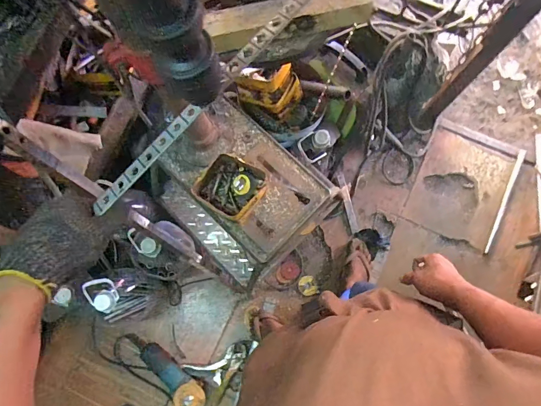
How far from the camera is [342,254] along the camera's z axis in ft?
4.296

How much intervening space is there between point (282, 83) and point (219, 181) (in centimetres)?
27.0

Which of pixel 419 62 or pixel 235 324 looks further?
pixel 235 324

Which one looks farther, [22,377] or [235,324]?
[235,324]

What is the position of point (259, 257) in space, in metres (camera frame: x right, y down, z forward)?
(-0.024, 0.119, 0.831)

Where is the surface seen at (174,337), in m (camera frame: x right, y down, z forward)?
(-0.311, 0.435, 1.233)

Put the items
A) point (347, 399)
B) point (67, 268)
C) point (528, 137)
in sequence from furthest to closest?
point (528, 137), point (67, 268), point (347, 399)

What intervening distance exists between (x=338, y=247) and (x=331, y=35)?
0.682 m

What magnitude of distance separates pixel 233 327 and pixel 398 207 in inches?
27.74

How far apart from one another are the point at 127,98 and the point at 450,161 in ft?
3.579

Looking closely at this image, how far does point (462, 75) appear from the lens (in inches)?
44.63

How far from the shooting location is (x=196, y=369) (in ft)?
3.986

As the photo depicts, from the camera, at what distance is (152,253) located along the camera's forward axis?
947 millimetres

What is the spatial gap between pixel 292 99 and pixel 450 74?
55.0cm

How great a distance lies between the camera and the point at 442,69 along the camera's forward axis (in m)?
1.155

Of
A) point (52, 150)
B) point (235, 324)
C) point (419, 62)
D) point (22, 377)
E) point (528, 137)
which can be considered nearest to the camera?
point (22, 377)

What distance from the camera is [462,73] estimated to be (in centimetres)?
113.0

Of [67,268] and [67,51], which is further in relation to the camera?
[67,268]

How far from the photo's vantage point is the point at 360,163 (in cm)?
136.0

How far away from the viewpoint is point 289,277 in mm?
1280

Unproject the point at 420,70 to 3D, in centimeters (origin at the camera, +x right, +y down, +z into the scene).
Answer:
(45.8, -40.3, 114.5)

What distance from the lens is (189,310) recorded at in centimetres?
126.4

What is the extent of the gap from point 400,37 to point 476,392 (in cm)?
89.7
